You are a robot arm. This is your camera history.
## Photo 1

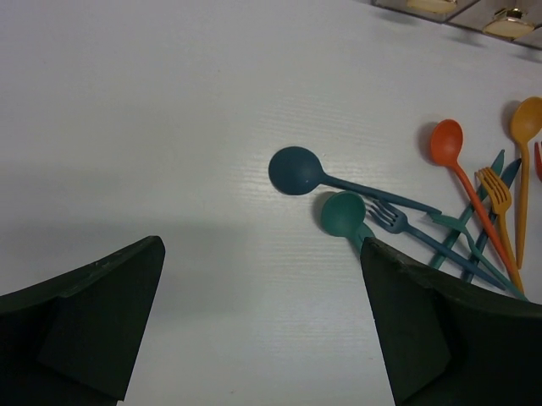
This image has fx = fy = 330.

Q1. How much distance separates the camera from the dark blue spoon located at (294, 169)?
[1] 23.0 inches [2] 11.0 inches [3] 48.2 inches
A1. [2] 11.0 inches

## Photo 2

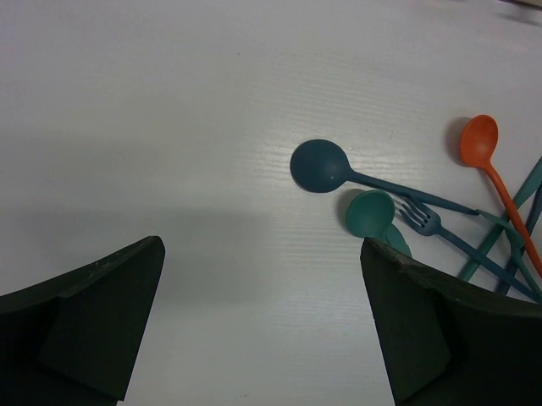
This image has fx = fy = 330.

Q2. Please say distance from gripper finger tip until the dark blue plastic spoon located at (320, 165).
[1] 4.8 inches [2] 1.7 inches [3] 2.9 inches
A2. [1] 4.8 inches

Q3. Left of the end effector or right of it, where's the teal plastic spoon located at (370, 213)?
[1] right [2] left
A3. [1] right

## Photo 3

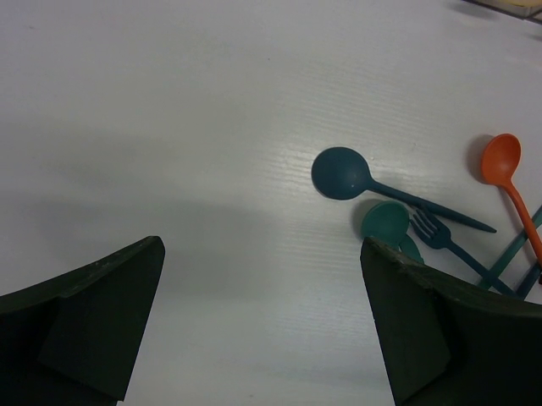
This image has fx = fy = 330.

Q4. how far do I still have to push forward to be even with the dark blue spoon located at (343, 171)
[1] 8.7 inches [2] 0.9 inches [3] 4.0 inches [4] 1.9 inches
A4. [3] 4.0 inches

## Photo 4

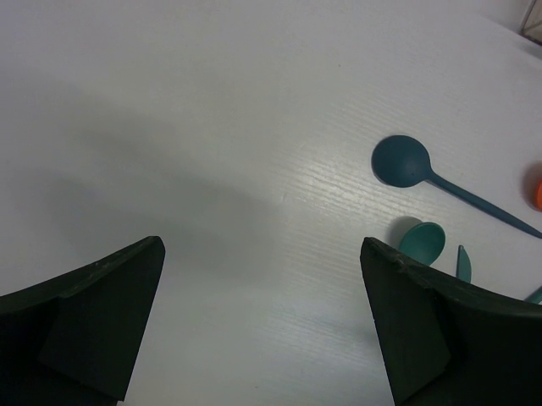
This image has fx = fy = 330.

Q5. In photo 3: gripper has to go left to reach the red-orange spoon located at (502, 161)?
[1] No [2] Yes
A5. [1] No

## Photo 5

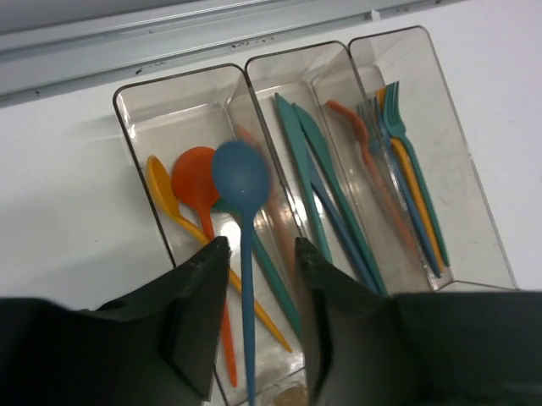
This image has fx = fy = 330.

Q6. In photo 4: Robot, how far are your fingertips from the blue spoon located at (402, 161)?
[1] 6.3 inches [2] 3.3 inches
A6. [1] 6.3 inches

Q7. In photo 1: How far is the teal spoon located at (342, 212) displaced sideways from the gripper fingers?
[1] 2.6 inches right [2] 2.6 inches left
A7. [1] 2.6 inches right

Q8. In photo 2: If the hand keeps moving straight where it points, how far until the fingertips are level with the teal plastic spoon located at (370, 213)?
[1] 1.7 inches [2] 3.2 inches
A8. [2] 3.2 inches

